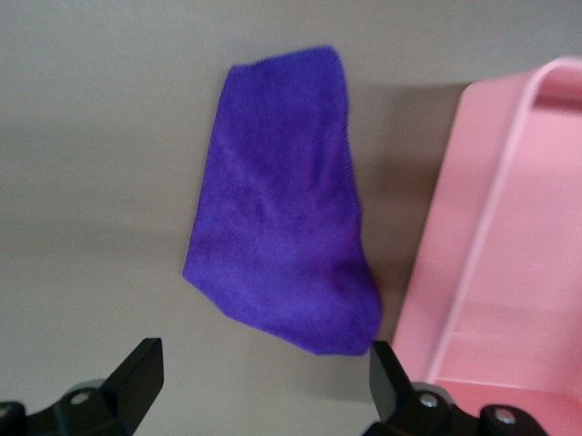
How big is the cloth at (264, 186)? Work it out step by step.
Physical span ≈ 26.3 cm
Edges: (246, 65), (289, 341)
Apparent span = √((289 − 246)² + (341 − 65)²) = 279 px
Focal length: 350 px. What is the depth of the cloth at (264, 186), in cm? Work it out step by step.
Distance from the camera = focal length × physical span ÷ apparent span = 350 × 26.3 ÷ 279 = 33.0 cm
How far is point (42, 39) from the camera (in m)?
0.268
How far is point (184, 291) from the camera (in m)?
0.346
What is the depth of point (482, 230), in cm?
21.9
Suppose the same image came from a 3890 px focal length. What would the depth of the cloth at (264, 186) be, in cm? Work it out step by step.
Distance from the camera = focal length × physical span ÷ apparent span = 3890 × 26.3 ÷ 279 = 366.7 cm
